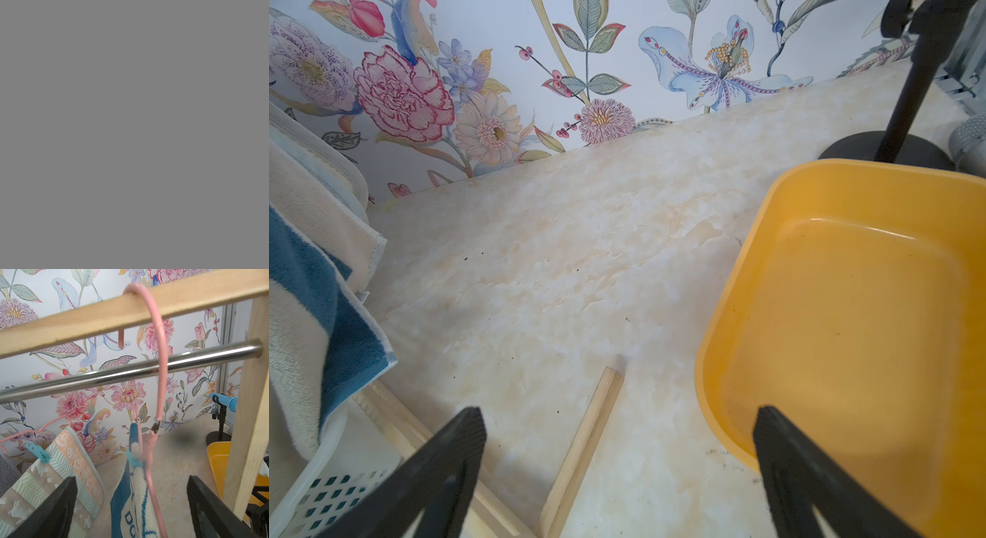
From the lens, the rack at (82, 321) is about 8.1 centimetres away.
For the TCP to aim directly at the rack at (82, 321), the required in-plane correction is 2.7 centimetres left and 8.7 centimetres up.
